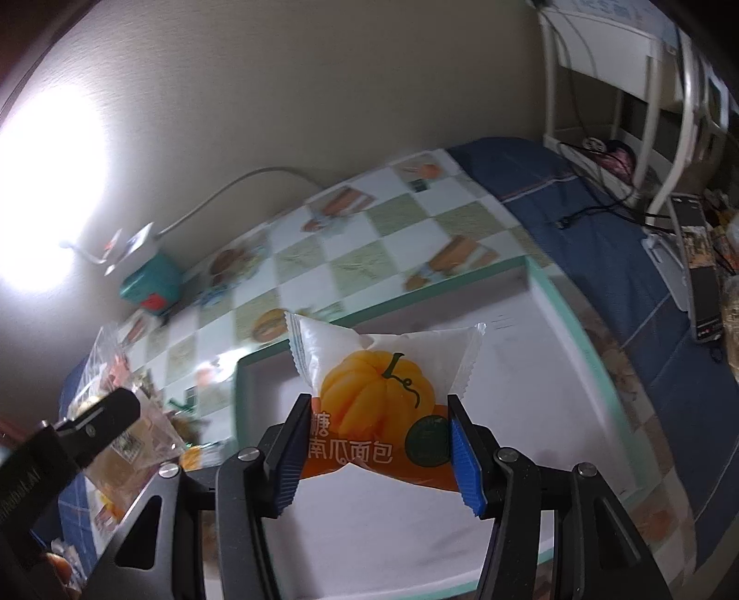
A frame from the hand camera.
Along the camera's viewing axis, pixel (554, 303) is 20.4 centimeters out.
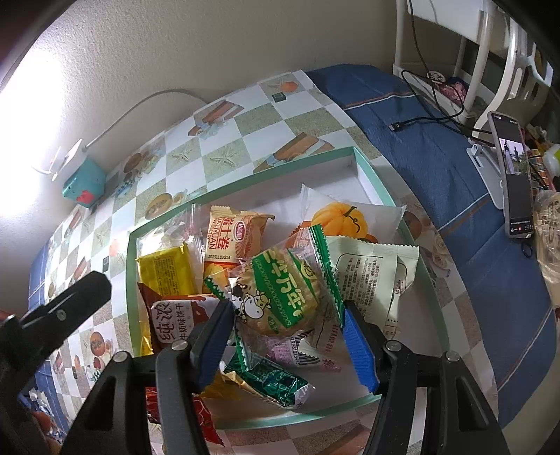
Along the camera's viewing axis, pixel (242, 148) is 26.7 centimeters out.
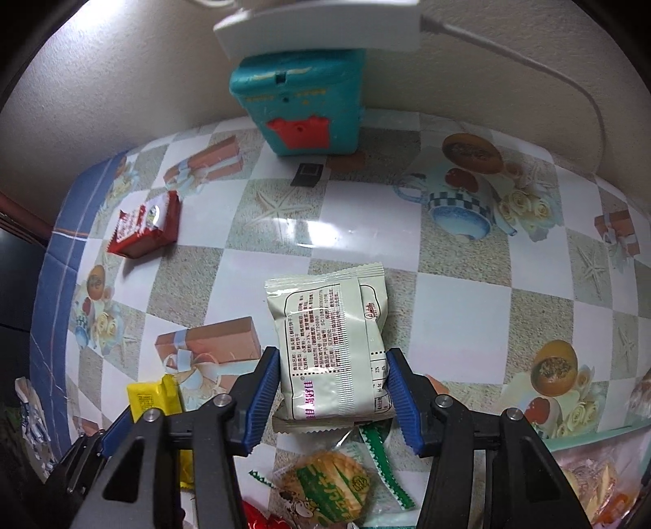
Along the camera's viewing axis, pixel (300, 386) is 10.5 centimeters out.
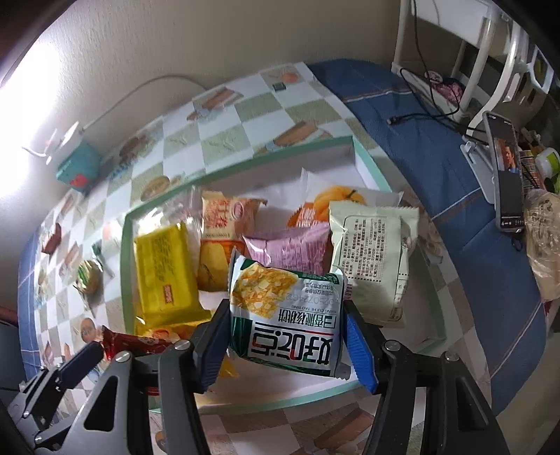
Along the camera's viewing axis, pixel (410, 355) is 6.5 centimeters out.
